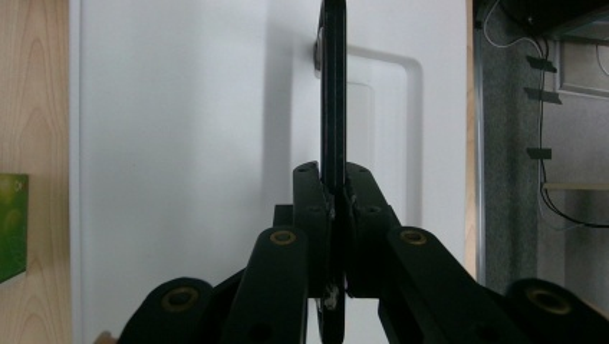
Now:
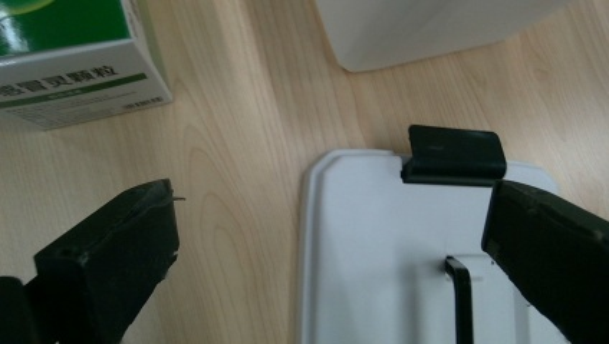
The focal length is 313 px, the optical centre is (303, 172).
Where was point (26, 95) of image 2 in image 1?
out of view
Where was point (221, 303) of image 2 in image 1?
out of view
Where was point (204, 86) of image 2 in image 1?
[57, 267]
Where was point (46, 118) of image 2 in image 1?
out of view
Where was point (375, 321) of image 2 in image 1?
out of view
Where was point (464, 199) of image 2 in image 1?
out of view
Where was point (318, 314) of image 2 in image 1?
out of view
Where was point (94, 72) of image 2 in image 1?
out of view
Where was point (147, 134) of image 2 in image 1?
out of view
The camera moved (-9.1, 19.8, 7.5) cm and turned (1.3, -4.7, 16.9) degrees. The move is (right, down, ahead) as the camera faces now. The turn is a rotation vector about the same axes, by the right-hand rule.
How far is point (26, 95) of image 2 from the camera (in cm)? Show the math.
In image 1: out of view, so can't triangulate
Depth by eye ≈ 13.7 cm
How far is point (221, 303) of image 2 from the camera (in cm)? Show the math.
In image 1: out of view, so can't triangulate
Depth by eye ≈ 18.9 cm
